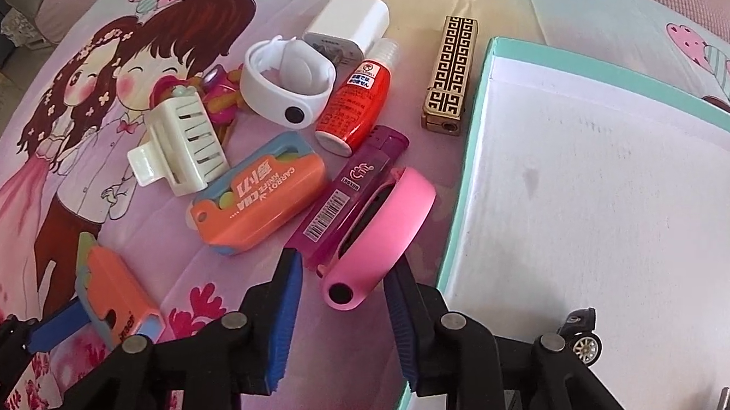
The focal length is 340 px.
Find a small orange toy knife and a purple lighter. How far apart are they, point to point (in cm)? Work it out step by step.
Small orange toy knife: pixel (256, 199), depth ≈ 15.4 cm
Purple lighter: pixel (349, 199), depth ≈ 15.6 cm
Difference across the image ≈ 4.3 cm
Depth difference = 15.6 - 15.4 = 0.2 cm
Straight-line distance = √(difference across the image² + depth difference²) = √(4.3² + 0.2²) = 4.3 cm
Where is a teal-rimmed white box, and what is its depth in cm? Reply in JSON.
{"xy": [606, 194], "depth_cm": 13.0}
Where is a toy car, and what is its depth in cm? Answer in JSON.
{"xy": [581, 336], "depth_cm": 8.4}
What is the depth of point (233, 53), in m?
0.23
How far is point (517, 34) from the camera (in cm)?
18.7
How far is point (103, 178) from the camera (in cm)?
20.9
